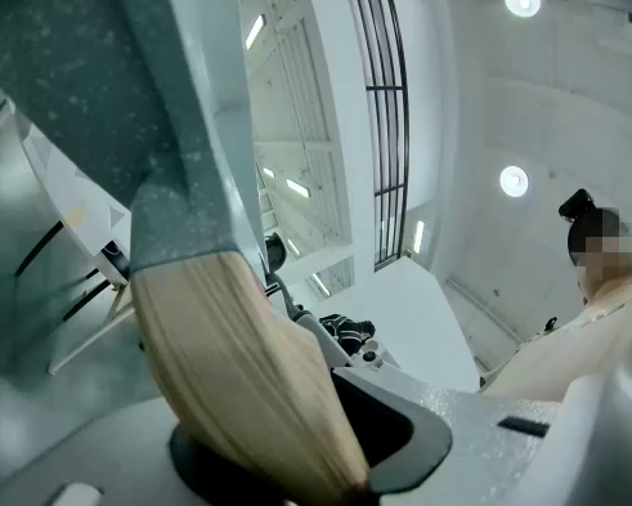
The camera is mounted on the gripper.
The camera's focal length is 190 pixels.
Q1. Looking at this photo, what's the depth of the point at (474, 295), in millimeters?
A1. I'd say 3744mm.

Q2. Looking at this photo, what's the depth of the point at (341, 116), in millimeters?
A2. I'd say 1973mm.

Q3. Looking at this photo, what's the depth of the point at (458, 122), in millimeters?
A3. I'd say 2663mm.

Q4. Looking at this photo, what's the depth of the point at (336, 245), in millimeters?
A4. I'd say 3098mm.

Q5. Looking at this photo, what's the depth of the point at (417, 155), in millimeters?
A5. I'd say 2924mm.

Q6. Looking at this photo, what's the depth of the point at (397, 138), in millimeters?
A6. I'd say 2590mm.

